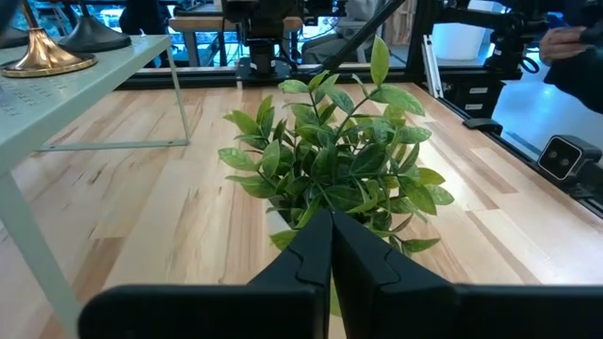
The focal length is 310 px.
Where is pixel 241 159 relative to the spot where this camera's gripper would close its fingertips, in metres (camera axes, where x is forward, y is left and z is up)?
(0.087, 0.050, 0.028)

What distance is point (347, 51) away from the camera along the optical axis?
0.696 metres

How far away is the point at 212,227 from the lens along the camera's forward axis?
31.2cm

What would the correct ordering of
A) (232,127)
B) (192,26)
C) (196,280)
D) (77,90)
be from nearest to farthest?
(77,90) → (196,280) → (232,127) → (192,26)

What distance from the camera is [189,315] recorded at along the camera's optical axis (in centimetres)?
3.6

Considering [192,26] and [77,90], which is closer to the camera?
[77,90]

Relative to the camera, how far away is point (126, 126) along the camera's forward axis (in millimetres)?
520

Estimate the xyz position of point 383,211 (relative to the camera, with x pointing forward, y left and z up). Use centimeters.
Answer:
(17.2, -4.5, -2.2)

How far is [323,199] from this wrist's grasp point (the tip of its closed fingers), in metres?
0.061

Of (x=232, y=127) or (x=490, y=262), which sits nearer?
(x=490, y=262)

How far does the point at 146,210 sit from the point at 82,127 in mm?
297

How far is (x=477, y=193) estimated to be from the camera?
1.196ft

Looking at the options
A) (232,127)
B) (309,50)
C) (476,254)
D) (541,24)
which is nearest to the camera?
(476,254)

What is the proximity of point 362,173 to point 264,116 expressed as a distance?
0.091 m

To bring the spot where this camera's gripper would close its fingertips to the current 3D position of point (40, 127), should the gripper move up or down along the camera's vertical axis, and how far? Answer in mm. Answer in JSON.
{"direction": "up", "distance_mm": 43}

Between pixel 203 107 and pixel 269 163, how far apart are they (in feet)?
1.515

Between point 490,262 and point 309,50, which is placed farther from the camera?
point 309,50

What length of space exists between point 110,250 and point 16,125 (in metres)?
0.165

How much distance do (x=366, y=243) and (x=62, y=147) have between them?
1.754 ft

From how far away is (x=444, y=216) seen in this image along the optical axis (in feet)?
1.080

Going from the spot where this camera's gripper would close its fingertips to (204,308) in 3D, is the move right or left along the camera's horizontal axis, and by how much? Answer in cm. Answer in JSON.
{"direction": "left", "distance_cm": 2.2}

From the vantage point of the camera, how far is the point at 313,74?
28.35 inches

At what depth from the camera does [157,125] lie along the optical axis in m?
0.525

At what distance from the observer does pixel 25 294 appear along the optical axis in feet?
0.801

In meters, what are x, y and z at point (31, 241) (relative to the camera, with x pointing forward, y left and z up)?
(0.156, 0.141, -0.035)

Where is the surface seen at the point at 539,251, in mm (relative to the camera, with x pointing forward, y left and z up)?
(286, -224, -75)

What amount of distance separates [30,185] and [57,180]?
0.086 feet
